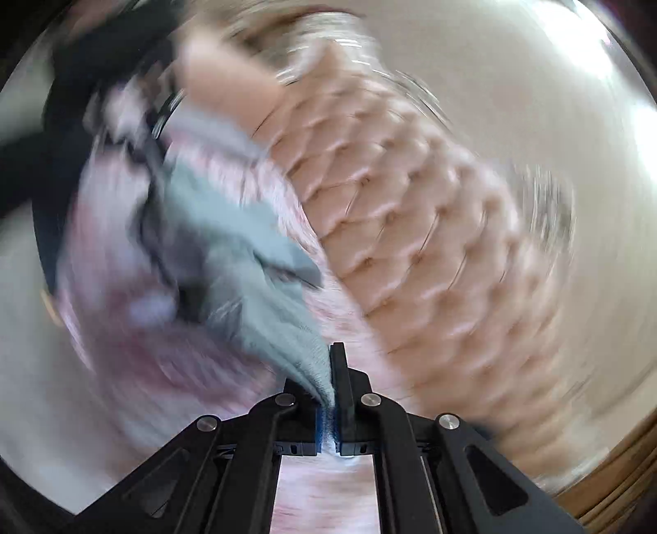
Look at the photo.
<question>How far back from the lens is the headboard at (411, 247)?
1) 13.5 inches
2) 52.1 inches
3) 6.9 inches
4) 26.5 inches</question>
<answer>4) 26.5 inches</answer>
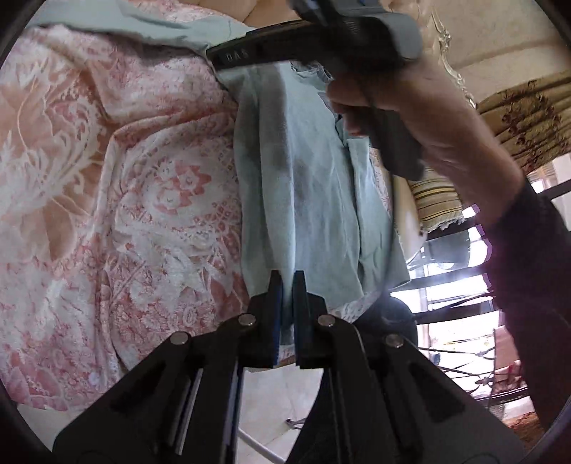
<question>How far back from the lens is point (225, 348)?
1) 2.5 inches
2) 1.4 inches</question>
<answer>1) 2.5 inches</answer>
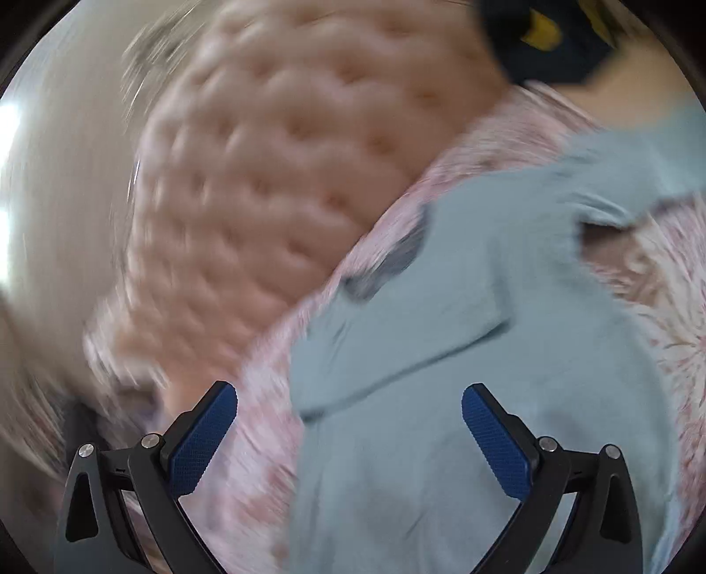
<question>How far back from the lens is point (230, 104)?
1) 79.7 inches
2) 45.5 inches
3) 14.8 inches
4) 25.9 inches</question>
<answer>3) 14.8 inches</answer>
